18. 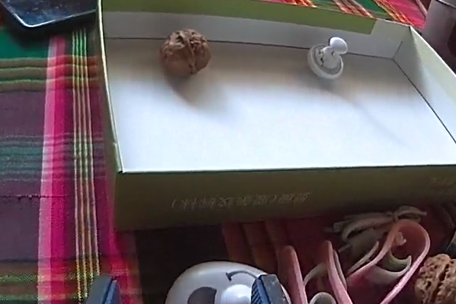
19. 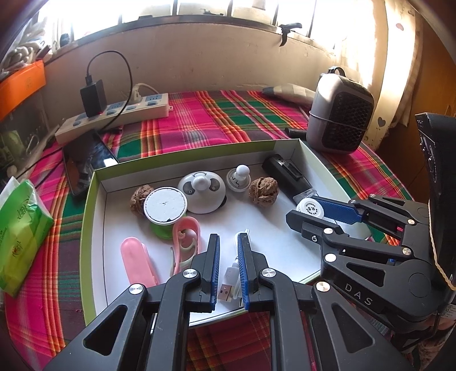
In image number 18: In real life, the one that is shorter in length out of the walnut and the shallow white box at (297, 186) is the walnut.
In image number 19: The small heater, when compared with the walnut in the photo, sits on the right.
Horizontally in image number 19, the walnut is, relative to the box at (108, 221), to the right.
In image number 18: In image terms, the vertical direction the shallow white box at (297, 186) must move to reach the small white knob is up.
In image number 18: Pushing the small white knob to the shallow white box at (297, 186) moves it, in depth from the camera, closer
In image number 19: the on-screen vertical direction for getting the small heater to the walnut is down
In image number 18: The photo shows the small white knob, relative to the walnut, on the right.
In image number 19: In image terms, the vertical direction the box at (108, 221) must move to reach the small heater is up.
